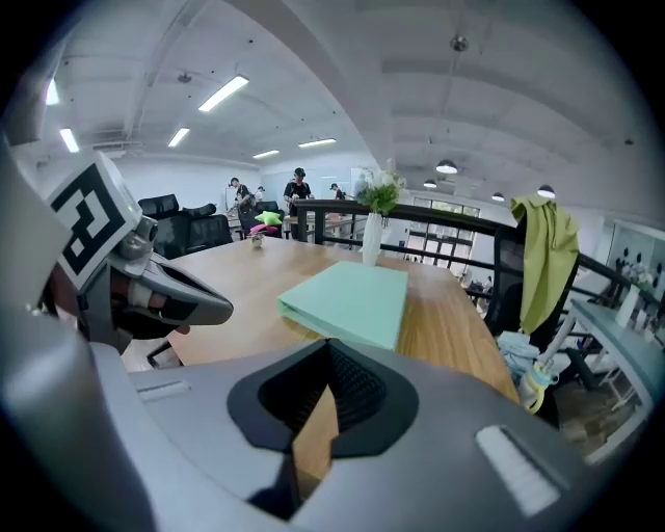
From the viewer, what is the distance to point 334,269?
47.1 cm

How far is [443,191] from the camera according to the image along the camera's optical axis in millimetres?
4995

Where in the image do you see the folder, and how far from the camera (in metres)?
(351, 299), 0.323 metres

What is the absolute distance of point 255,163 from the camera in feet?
18.034

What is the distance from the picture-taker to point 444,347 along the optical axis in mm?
240

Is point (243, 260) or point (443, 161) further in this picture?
point (443, 161)

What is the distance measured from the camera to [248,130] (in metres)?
3.573

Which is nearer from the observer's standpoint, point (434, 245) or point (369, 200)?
point (369, 200)

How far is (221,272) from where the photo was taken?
49.0 centimetres

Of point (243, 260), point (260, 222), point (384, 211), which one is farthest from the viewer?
point (260, 222)

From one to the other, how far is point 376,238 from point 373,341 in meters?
0.437

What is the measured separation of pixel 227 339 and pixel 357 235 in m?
2.555

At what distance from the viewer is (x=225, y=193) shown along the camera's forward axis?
4.680m

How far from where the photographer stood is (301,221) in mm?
1029

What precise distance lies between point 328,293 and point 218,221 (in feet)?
5.149

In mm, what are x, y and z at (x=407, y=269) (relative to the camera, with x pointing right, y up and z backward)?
(324, -28, -614)

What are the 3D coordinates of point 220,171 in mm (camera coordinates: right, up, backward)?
(-3831, 3185, -4354)

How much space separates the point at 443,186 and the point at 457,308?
6.675 m
